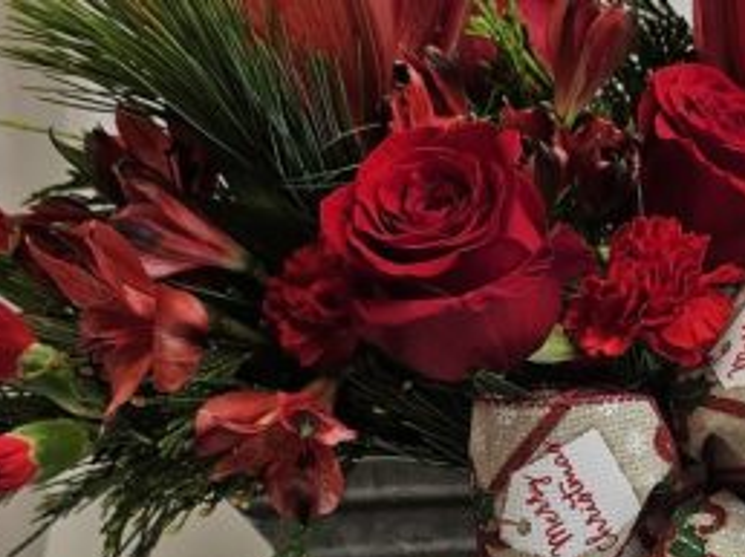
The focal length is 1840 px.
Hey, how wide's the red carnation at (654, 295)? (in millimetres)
The red carnation at (654, 295): about 50 mm.
